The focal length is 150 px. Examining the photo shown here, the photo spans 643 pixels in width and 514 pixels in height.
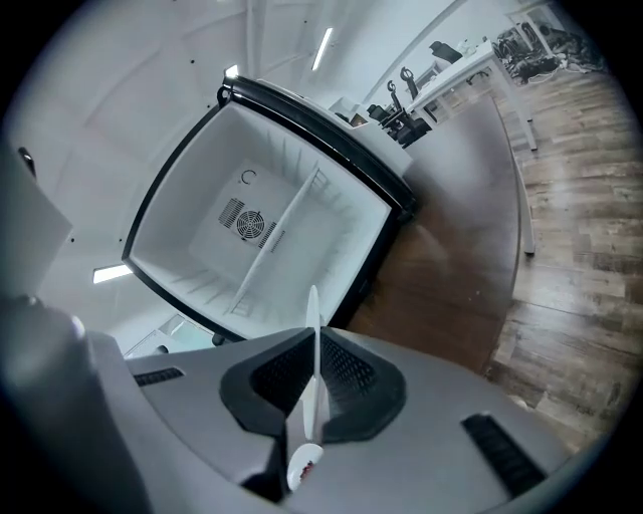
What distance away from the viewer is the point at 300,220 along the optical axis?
0.467m

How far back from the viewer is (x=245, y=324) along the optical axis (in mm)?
274

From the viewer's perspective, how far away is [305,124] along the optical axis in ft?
0.756

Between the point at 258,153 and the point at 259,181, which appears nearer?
the point at 258,153

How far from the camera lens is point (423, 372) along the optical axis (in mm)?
48

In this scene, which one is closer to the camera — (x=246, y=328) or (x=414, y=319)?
(x=414, y=319)

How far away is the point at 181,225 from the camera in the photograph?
312mm

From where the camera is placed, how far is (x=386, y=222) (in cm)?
31.3

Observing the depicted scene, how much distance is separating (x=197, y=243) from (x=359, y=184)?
1.589ft

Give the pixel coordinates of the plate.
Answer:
[313, 311]

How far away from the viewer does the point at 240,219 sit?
0.423 meters

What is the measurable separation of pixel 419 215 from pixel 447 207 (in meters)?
0.065

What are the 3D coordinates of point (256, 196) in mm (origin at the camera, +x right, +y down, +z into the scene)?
(-200, -184, 431)

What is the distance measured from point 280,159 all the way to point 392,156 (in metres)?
0.264

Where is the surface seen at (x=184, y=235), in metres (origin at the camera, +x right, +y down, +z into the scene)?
(-0.389, -0.058, 0.343)

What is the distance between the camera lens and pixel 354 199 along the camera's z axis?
0.348m

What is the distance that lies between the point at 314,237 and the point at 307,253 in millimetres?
56

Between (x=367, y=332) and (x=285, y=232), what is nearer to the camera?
(x=367, y=332)
